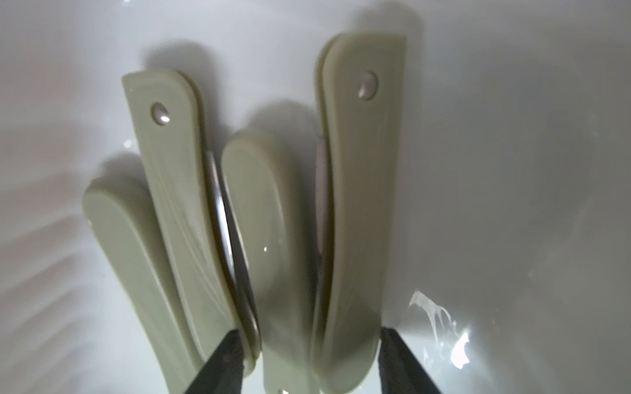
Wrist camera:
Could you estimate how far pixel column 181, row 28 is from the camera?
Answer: Estimated at 7.2 cm.
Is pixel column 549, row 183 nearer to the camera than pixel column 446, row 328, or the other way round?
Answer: Pixel column 549, row 183 is closest.
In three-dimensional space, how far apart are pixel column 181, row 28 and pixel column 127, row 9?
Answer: I'd say 1.4 cm.
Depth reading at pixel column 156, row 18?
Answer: Roughly 7.2 cm from the viewpoint.
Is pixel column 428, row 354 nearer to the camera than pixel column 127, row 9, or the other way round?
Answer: The closer one is pixel column 127, row 9.
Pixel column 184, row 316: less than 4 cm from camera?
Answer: no
